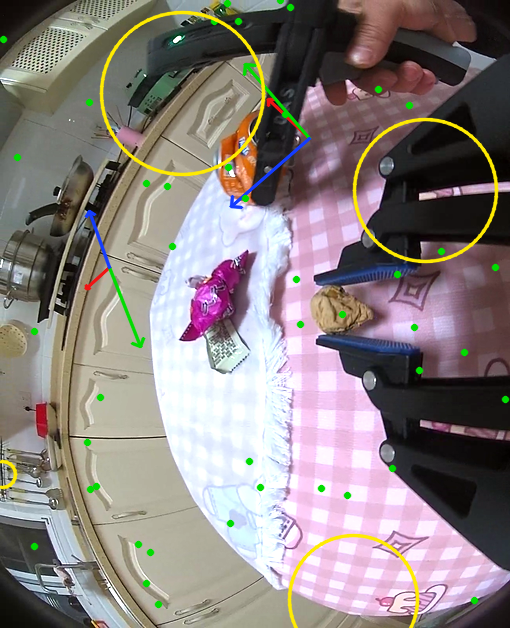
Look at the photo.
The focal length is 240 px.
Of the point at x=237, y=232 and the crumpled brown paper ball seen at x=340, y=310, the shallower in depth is the crumpled brown paper ball seen at x=340, y=310.
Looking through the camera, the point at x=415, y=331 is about 11.3 cm away.
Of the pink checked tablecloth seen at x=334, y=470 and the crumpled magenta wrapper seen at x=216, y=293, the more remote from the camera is the crumpled magenta wrapper.
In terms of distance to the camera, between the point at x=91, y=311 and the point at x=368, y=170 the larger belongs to the point at x=91, y=311.
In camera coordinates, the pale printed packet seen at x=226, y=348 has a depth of 19.3 cm.
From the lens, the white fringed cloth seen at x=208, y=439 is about 19.5 cm away.
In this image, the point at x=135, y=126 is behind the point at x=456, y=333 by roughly 70.3 cm.
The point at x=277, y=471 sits 14.3 cm from the camera.
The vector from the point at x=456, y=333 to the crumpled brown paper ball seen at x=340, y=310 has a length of 6.8 cm.
